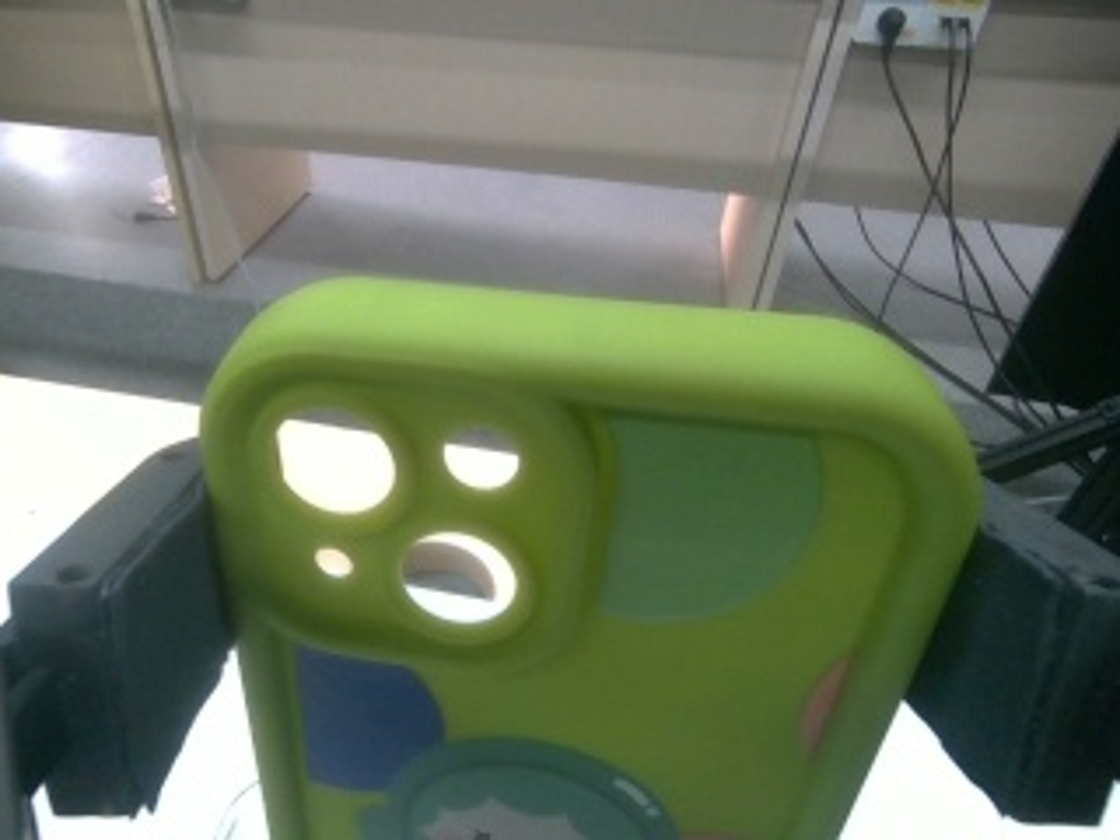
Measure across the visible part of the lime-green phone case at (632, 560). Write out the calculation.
Real span: about 7.6 cm
Endpoints: (225, 560), (960, 560)
Apparent span = 960 - 225 = 735 px
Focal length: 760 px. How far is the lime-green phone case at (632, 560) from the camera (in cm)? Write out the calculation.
Distance from the camera = focal length * real span / apparent span = 760 * 7.6 / 735 = 7.9 cm
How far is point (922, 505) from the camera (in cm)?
7.1
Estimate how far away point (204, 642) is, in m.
0.08
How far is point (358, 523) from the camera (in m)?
0.08
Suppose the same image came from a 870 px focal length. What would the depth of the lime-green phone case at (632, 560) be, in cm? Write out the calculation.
Distance from the camera = focal length * real span / apparent span = 870 * 7.6 / 735 = 9.0 cm
